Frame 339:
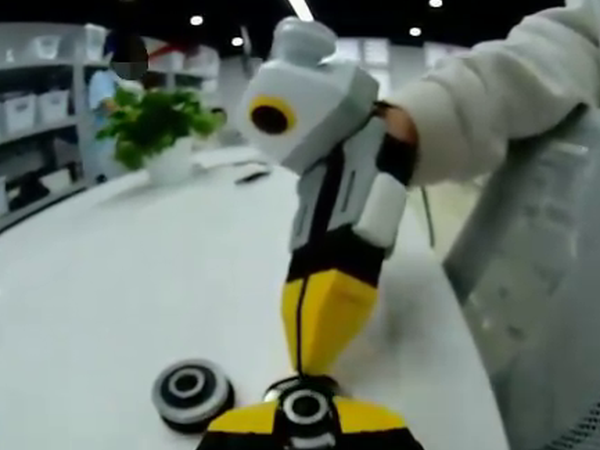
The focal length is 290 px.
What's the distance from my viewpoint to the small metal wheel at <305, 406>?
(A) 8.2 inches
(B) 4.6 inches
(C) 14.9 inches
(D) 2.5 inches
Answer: (B)
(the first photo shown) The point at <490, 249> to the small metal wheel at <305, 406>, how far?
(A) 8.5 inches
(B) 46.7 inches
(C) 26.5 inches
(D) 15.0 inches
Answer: (A)
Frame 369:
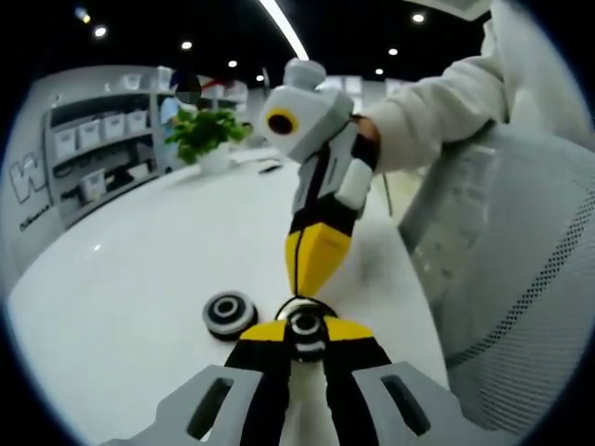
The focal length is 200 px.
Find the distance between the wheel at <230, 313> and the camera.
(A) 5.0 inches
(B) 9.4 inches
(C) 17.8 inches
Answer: (A)
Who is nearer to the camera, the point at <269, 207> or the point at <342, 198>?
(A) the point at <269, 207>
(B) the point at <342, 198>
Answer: (B)
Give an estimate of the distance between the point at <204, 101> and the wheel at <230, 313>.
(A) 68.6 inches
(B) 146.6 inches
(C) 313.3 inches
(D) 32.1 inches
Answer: (B)
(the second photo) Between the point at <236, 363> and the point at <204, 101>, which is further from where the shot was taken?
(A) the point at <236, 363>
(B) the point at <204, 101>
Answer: (B)
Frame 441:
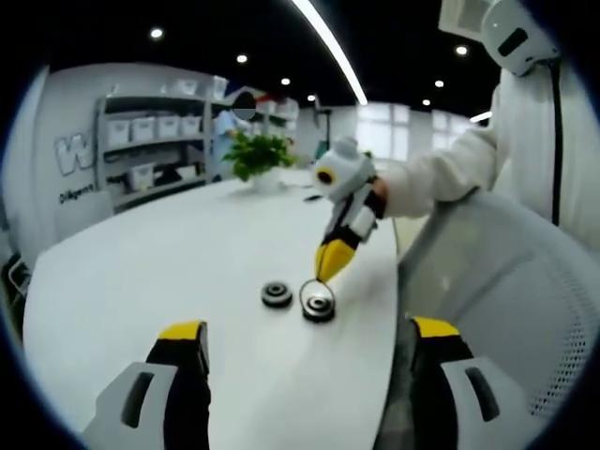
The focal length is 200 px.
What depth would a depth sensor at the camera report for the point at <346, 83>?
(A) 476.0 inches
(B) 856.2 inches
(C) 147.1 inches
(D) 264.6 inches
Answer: (C)
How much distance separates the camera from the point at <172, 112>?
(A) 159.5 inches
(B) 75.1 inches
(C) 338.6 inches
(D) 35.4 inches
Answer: (B)
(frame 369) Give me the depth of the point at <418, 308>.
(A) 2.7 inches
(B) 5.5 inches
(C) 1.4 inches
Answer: (B)
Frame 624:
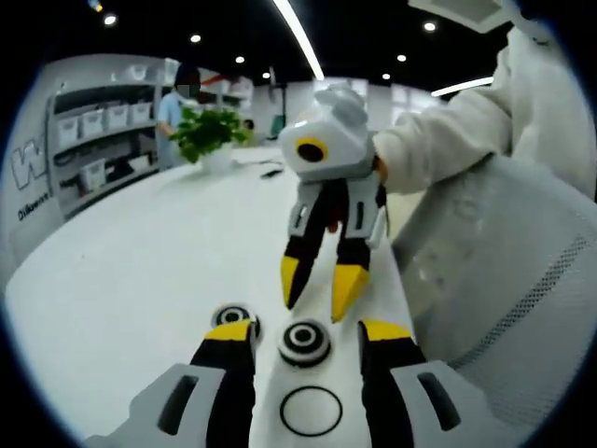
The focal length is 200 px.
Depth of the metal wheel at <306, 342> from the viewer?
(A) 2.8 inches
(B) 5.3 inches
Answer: (B)
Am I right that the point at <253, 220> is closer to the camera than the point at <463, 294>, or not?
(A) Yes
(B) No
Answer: (B)
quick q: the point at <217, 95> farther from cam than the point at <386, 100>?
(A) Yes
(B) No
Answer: (B)
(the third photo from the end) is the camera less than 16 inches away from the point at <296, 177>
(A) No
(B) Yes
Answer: (A)
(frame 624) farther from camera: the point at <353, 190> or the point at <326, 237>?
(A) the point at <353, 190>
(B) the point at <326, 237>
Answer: (B)
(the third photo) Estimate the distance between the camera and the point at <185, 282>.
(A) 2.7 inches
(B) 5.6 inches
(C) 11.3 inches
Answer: (C)
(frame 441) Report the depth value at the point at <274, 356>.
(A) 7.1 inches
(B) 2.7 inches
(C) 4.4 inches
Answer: (A)
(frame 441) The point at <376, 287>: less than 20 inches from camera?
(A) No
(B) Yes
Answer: (B)
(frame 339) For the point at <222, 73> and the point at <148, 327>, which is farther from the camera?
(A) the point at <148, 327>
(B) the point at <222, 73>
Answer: (B)
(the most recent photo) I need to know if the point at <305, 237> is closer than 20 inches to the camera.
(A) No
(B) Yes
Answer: (B)
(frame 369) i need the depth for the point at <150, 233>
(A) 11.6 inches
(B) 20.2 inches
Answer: (A)
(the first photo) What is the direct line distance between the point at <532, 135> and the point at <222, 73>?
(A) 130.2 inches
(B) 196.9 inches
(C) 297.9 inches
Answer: (B)
